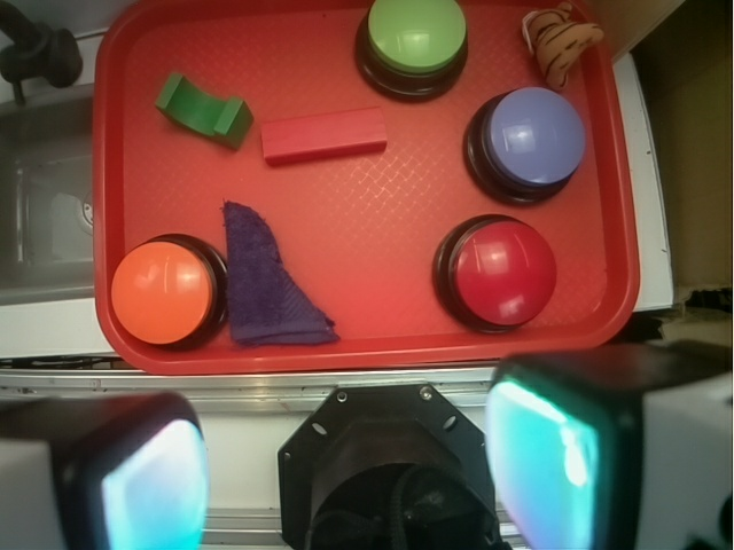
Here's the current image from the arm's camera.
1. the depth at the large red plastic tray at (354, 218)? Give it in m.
It's roughly 0.286 metres from the lens.
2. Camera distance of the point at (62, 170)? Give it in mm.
The camera is 300 millimetres from the point at (62, 170).
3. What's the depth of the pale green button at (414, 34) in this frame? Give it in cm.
25.6 centimetres.
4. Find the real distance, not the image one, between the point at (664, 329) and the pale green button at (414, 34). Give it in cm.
That's roughly 30.0 centimetres.
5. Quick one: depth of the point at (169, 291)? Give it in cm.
I'd say 25.5 centimetres.
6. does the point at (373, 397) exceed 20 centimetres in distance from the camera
yep
